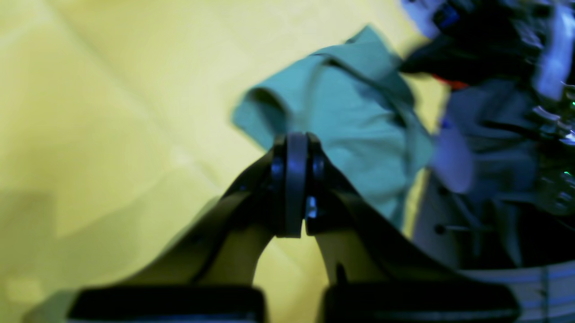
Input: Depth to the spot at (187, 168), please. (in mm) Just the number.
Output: 165
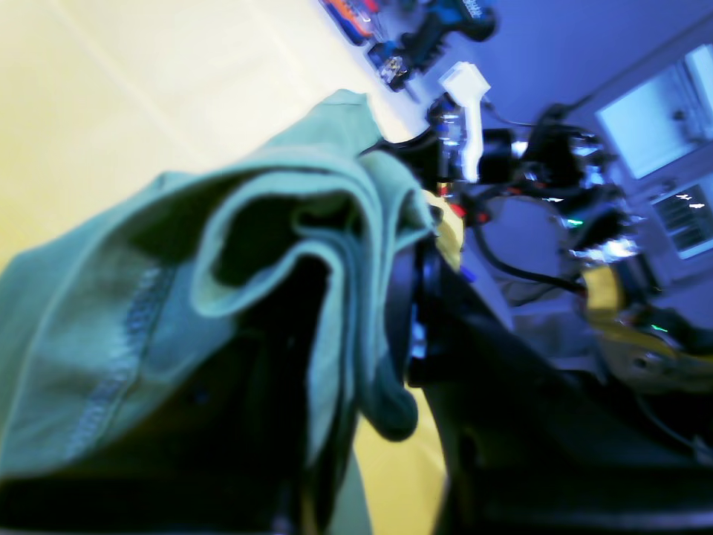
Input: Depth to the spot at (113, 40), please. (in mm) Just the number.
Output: 214
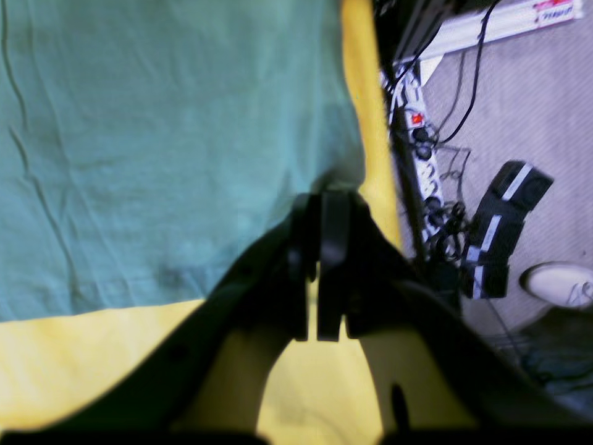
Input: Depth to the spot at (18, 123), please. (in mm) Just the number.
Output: 200
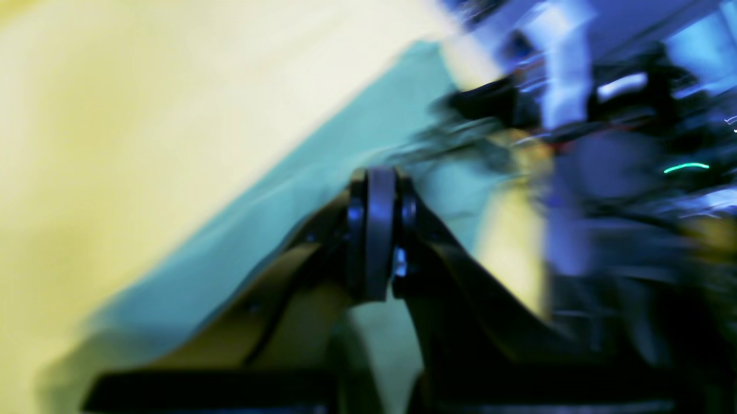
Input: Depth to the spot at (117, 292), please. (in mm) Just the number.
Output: 108
